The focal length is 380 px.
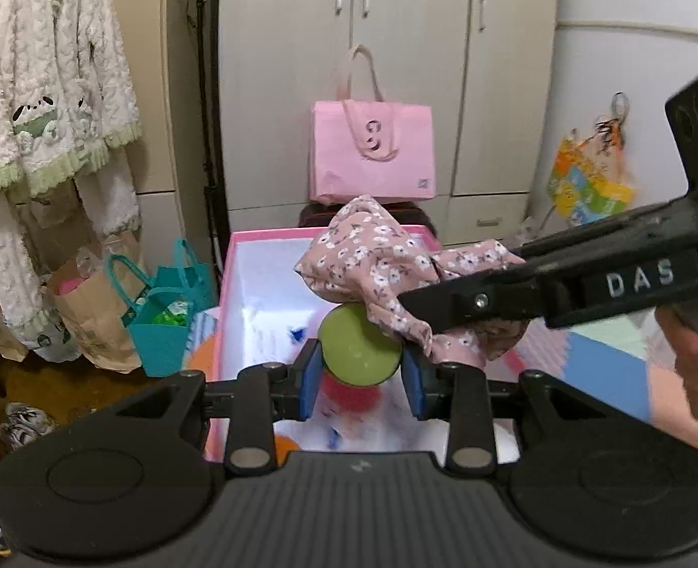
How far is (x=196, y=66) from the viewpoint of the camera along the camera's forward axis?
3.367 ft

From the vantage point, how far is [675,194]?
2.082 feet

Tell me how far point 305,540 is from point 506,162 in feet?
4.301

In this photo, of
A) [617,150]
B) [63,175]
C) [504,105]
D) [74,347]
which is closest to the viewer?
[63,175]

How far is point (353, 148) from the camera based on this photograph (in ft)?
2.978

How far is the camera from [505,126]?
1.078 metres

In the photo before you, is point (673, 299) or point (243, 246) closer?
point (673, 299)

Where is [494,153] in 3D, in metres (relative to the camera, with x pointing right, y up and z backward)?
(0.477, 0.423, -1.126)

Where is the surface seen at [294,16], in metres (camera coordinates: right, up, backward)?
(-0.143, 0.667, -0.774)

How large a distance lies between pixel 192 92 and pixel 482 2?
0.949 meters

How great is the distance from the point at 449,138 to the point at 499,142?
195 mm

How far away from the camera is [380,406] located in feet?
1.004

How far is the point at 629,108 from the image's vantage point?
0.729 m

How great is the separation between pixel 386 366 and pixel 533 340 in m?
0.337

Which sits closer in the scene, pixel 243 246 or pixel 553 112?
pixel 243 246

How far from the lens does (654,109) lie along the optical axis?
2.109 feet

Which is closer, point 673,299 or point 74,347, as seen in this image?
point 673,299

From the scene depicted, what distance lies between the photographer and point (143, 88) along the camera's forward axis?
0.864 metres

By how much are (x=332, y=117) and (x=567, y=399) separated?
0.930 metres

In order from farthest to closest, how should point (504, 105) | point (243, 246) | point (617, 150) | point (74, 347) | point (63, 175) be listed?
point (504, 105) → point (74, 347) → point (617, 150) → point (63, 175) → point (243, 246)

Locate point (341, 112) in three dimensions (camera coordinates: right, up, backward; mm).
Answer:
(-20, 433, -891)

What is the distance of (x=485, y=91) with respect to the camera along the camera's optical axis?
3.266 ft

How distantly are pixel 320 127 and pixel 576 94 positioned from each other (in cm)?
82.2
